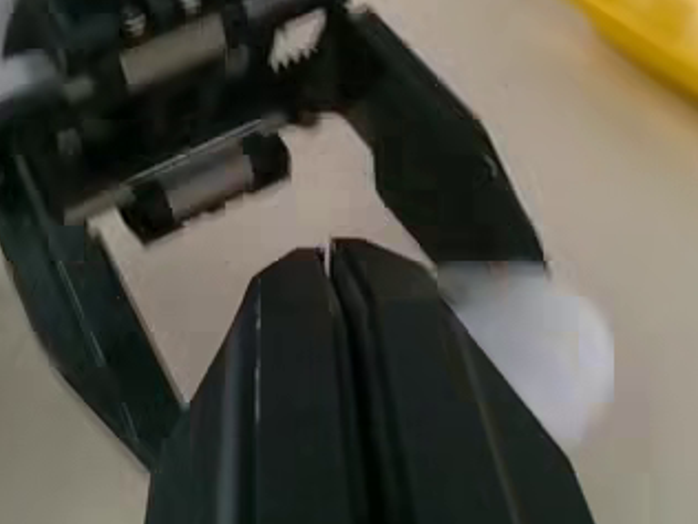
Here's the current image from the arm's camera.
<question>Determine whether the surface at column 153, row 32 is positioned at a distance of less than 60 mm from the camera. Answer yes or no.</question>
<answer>No.</answer>
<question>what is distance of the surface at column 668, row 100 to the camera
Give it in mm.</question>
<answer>I'd estimate 330 mm.</answer>
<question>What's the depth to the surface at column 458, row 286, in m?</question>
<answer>I'd say 0.154 m.</answer>
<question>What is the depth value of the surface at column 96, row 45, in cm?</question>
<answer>13.8 cm, roughly.</answer>
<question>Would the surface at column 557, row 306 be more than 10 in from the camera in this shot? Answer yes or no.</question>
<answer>No.</answer>
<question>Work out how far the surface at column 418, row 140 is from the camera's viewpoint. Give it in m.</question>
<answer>Roughly 0.161 m.</answer>
